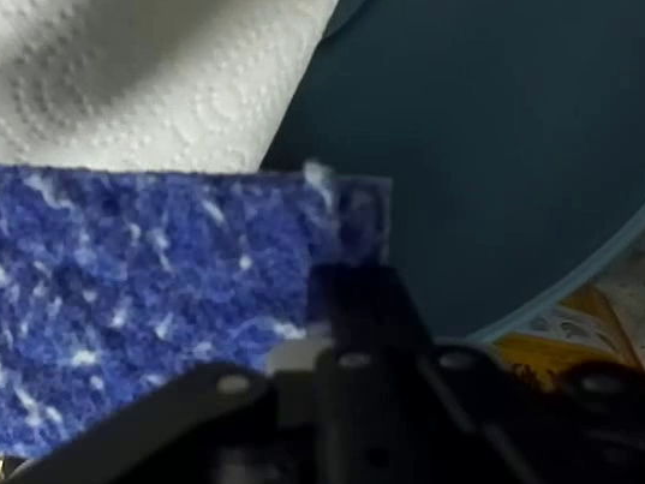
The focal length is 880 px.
Q: From this vantage point, how far off is the blue sponge seen at column 125, row 299 in centimeters? Number only.
A: 16.5
Q: How far does the spot at pixel column 643, row 178 sit from the spot at pixel column 521, row 19 in centimeters? Number only.
A: 8.1
